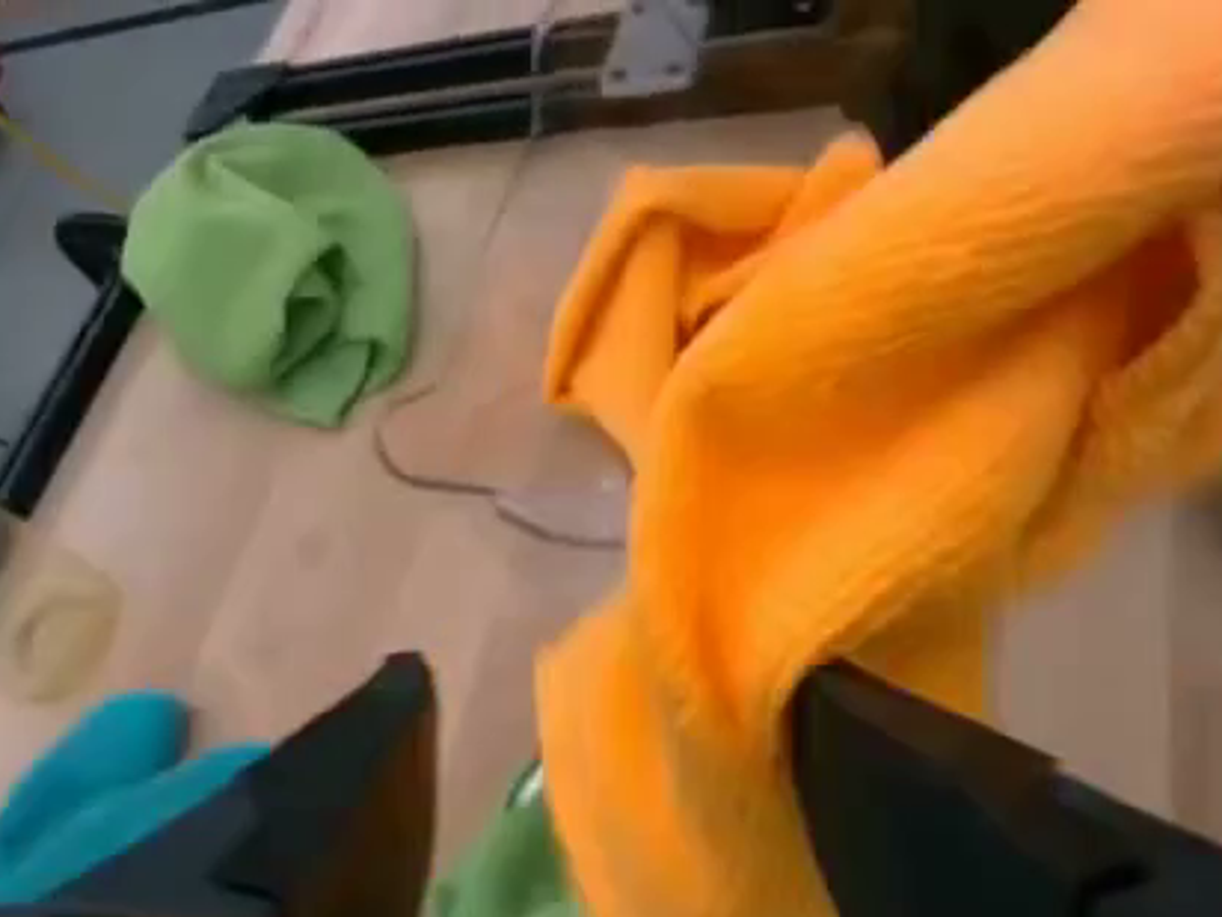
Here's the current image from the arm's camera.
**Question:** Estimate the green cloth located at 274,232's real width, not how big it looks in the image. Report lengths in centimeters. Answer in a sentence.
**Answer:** The width of the green cloth located at 274,232 is 16.3 centimeters.

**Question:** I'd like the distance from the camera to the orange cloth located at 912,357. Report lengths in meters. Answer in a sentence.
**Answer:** The range from the camera to the orange cloth located at 912,357 is 0.099 meters.

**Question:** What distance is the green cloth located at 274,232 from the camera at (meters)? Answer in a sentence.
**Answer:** Along the camera's viewing axis, the green cloth located at 274,232 is 0.478 meters out.

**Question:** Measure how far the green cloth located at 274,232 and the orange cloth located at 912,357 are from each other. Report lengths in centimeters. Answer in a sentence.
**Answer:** Measured in 3D, the distance from the green cloth located at 274,232 to the orange cloth located at 912,357 is 43.3 centimeters.

